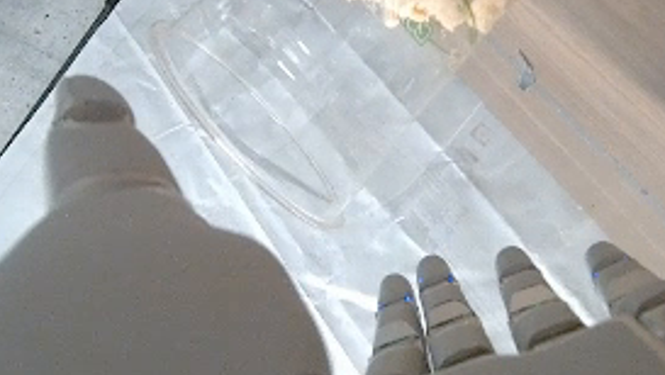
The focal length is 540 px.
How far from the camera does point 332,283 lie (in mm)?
694

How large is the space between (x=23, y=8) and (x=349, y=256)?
755 mm

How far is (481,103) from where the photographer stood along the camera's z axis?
2.165 feet

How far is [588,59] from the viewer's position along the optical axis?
9.76 inches

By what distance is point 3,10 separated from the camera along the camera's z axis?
3.305 feet

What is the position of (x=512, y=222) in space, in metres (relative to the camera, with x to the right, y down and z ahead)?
(0.211, 0.038, 0.612)

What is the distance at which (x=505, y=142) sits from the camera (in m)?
0.636

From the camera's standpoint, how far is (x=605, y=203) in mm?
451

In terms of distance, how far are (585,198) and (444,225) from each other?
0.584ft

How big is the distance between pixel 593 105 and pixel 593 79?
0.032 meters

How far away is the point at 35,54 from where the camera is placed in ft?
3.591

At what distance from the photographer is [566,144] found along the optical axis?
42.2 centimetres

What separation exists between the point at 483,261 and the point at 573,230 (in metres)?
0.105

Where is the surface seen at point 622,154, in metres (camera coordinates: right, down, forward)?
(0.173, -0.018, 0.310)

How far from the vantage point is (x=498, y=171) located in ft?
2.072

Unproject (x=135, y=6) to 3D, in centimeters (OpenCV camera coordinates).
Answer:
(-32.9, -28.0, 96.4)
